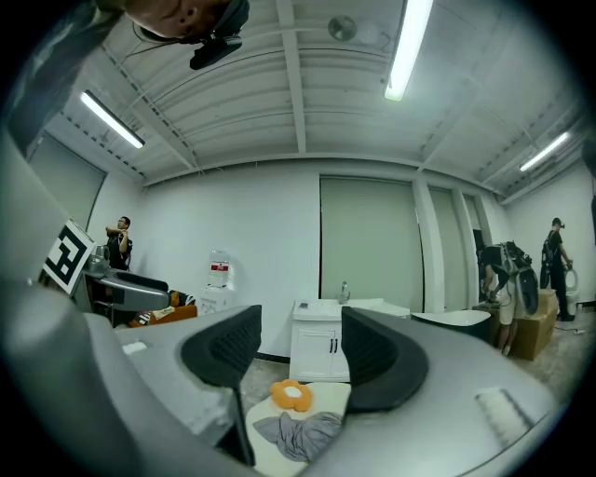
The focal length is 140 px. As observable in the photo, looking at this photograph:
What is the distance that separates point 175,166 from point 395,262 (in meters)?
3.94

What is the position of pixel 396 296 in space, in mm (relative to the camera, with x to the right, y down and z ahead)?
(1239, 722, 1477)

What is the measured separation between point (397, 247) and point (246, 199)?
7.005ft

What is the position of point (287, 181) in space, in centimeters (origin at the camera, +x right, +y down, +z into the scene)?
(-13.6, -80.0, 186.1)

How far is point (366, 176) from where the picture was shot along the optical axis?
1.85 metres

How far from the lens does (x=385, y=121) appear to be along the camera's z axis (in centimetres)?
122.5

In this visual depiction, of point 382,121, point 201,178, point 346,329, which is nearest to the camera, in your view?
point 346,329

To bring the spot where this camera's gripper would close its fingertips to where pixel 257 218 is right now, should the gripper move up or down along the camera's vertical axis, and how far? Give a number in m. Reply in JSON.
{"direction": "up", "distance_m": 0.319}

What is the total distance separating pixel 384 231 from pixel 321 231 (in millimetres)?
839

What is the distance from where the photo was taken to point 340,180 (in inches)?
74.95

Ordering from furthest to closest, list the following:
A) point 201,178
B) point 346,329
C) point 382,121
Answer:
point 201,178, point 382,121, point 346,329

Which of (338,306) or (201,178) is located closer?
(338,306)

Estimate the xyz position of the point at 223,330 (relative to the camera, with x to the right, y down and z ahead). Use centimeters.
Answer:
(-3.6, 4.4, 5.7)

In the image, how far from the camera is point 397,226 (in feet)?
5.52

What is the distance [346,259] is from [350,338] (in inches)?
65.74

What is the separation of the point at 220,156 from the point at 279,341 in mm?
2777

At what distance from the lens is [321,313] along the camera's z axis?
1.03 meters

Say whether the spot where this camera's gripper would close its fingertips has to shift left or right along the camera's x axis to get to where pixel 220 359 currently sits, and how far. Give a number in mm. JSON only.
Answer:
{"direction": "left", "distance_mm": 30}

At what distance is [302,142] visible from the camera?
5.052ft

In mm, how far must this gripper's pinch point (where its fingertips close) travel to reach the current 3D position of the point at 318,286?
1502

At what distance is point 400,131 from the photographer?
1294mm

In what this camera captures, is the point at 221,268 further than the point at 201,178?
No

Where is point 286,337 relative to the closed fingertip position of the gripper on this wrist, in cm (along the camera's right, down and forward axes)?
(-11.5, 106.5, 129.8)

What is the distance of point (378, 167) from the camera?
173.6 cm

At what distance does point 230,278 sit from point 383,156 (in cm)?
256.8

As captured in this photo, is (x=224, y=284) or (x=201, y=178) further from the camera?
(x=201, y=178)

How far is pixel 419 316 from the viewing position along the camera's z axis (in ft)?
3.27
